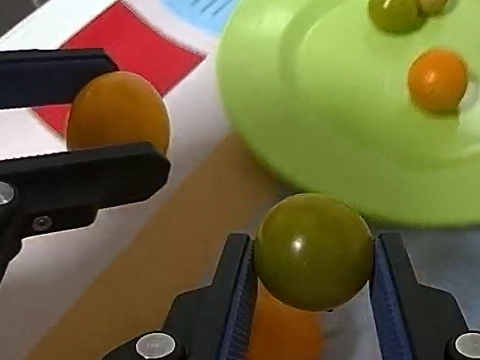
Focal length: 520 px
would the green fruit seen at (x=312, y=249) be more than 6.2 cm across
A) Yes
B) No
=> B) No
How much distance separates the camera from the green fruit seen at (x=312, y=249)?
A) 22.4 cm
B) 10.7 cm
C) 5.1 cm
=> B) 10.7 cm
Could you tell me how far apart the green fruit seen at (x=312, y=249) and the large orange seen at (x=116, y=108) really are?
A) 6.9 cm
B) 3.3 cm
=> A) 6.9 cm
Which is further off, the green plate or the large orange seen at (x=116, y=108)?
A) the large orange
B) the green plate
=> B) the green plate
